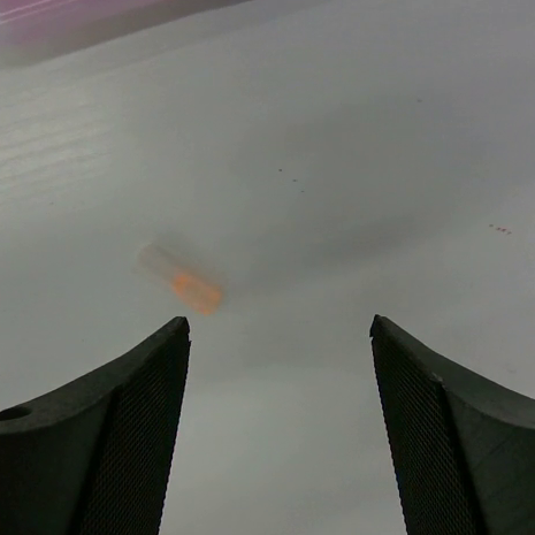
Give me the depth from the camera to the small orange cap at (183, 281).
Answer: The depth is 203 millimetres.
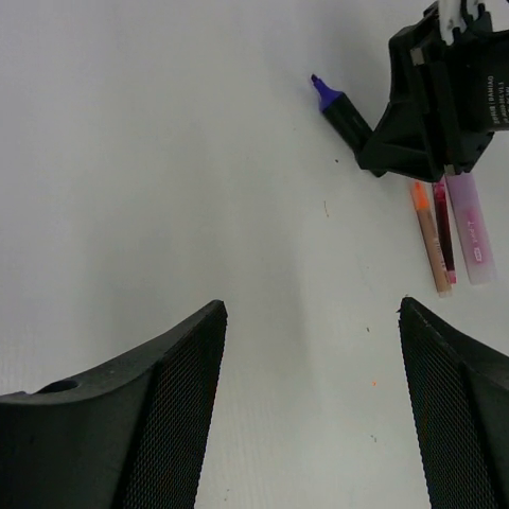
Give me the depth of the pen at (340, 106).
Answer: The depth is 336 millimetres.
